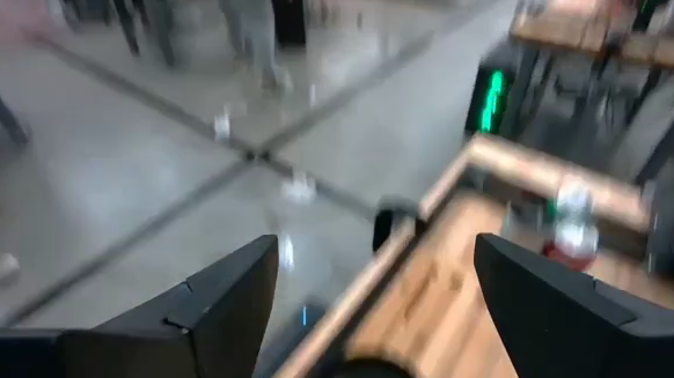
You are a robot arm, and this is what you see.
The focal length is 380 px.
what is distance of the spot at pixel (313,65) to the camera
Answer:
3.28 meters.
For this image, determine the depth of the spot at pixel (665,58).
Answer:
1.20 meters.
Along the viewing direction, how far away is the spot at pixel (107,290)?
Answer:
1.60 meters.
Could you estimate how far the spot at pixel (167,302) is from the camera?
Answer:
0.07 meters.
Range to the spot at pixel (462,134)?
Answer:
2.40 meters.
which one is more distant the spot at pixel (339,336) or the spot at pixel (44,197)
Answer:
The spot at pixel (44,197).
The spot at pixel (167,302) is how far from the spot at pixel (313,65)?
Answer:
3.40 meters.
